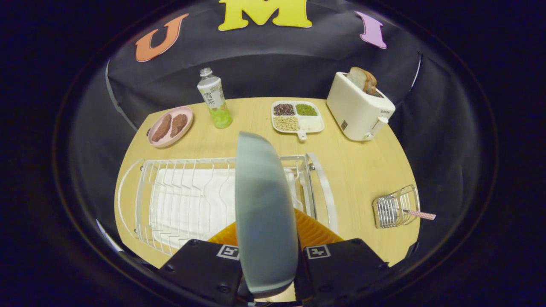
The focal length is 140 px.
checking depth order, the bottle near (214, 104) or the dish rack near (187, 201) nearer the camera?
The dish rack
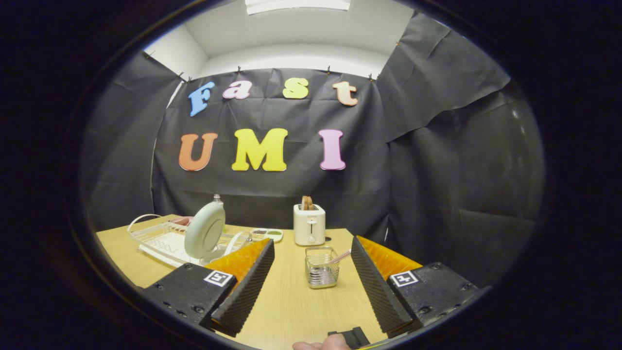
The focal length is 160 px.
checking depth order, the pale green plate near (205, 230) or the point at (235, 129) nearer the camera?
The pale green plate near (205, 230)
